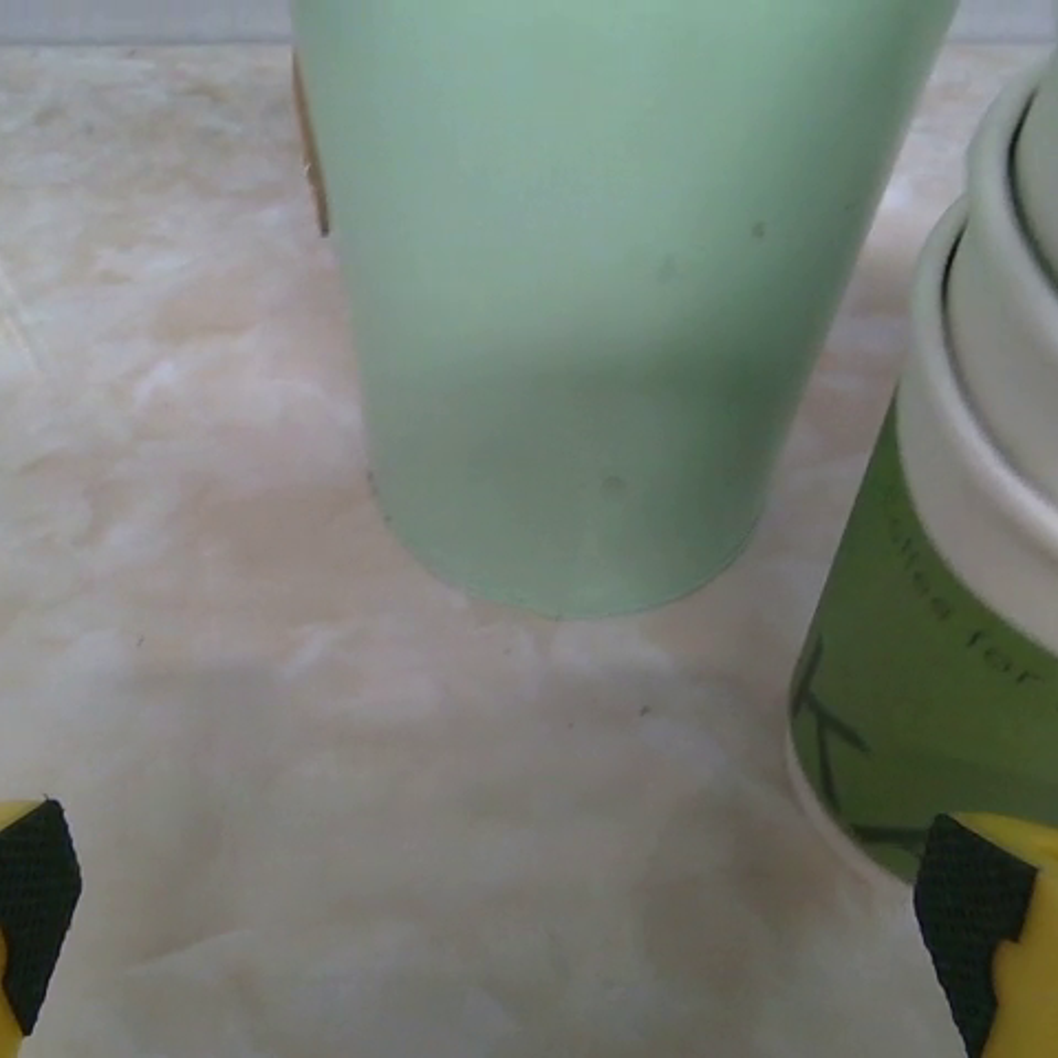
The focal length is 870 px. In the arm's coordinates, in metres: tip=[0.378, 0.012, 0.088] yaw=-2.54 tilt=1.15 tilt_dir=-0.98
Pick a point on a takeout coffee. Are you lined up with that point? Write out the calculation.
Takeout coffee: at (988, 730)
Spot straight below the gripper: (487, 1003)
Offset right in the picture ~ 0.063 m
Offset up in the picture ~ 0.017 m
Picture right, in the arm's axes = (cos(yaw), sin(yaw)) = (cos(-2.54), sin(-2.54)) = (-0.824, -0.566)
Picture up, in the arm's axes = (-sin(yaw), cos(yaw)) = (0.566, -0.824)
Move = offset right * picture right + offset up * picture up = 0.063 * (-0.824, -0.566) + 0.017 * (0.566, -0.824) = (-0.042, -0.050) m
Target = tip + move = (0.378, 0.012) + (-0.042, -0.050) = (0.336, -0.038) m
Length of the move = sqrt((-0.042)**2 + (-0.050)**2) = 0.065 m
Lined up (within 0.02 m)? 0.065 >= 0.02, so no
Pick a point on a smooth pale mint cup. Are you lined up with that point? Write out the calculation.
Smooth pale mint cup: at (613, 289)
Spot straight below the gripper: (487, 1003)
Offset right in the picture ~ 0.017 m
Offset up in the picture ~ 0.077 m
Picture right, in the arm's axes = (cos(yaw), sin(yaw)) = (cos(-2.54), sin(-2.54)) = (-0.824, -0.566)
Picture up, in the arm's axes = (-sin(yaw), cos(yaw)) = (0.566, -0.824)
Move = offset right * picture right + offset up * picture up = 0.017 * (-0.824, -0.566) + 0.077 * (0.566, -0.824) = (0.030, -0.073) m
Target = tip + move = (0.378, 0.012) + (0.030, -0.073) = (0.408, -0.061) m
Length of the move = sqrt(0.030**2 + (-0.073)**2) = 0.079 m
Lined up (within 0.02 m)? 0.079 >= 0.02, so no
